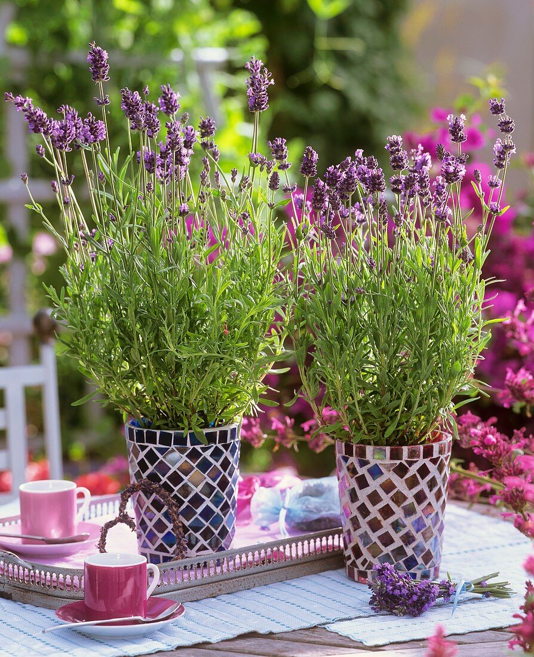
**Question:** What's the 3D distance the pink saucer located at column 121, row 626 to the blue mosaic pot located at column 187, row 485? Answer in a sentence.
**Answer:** The distance of the pink saucer located at column 121, row 626 from the blue mosaic pot located at column 187, row 485 is about 0.7 feet.

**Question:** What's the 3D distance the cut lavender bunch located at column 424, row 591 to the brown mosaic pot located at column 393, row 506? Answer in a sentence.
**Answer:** The distance of the cut lavender bunch located at column 424, row 591 from the brown mosaic pot located at column 393, row 506 is about 0.3 feet.

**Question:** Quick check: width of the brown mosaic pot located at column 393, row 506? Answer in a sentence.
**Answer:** The true width of the brown mosaic pot located at column 393, row 506 is 0.4 feet.

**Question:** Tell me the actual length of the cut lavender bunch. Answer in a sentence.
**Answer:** At full length, the cut lavender bunch measures close to 0.5 feet.

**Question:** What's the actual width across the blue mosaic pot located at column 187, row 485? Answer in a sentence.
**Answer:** The blue mosaic pot located at column 187, row 485 is approximately 0.4 feet in width.

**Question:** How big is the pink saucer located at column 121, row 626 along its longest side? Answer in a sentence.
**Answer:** The physical length of the pink saucer located at column 121, row 626 comes to roughly 0.4 feet.

